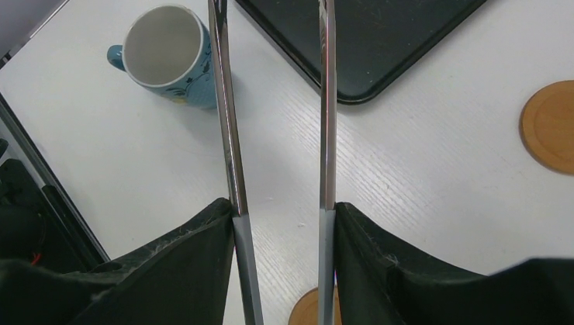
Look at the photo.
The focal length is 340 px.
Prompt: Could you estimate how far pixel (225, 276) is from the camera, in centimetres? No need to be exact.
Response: Around 13 cm.

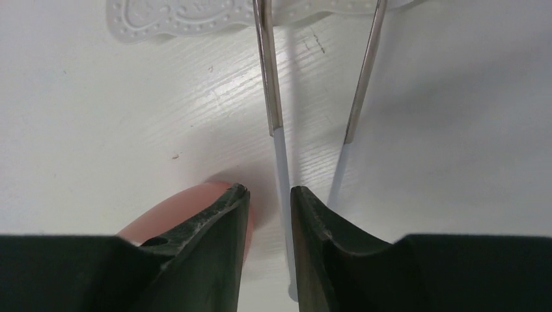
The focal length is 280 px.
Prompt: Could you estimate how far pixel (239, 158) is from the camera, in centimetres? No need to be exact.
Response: Around 23 cm.

